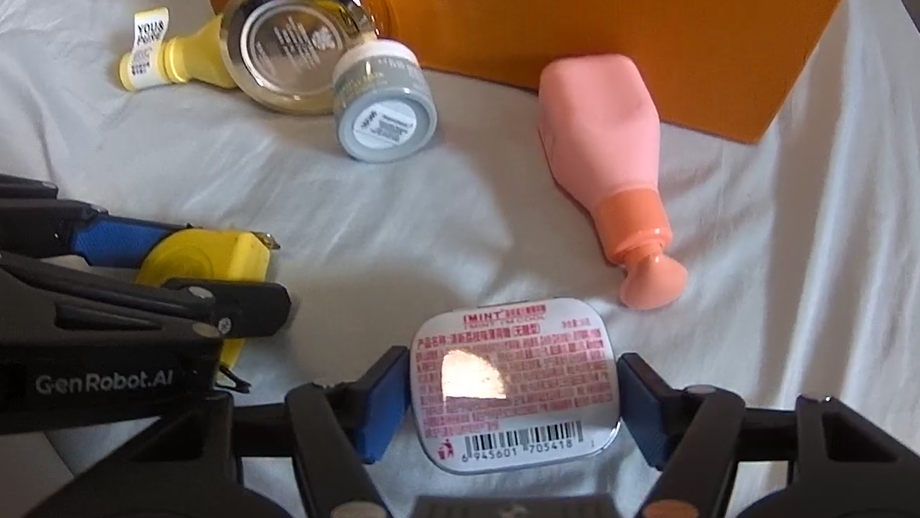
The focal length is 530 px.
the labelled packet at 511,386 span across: 51 millimeters
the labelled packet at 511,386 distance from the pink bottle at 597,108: 112 millimeters
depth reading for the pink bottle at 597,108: 193 millimeters
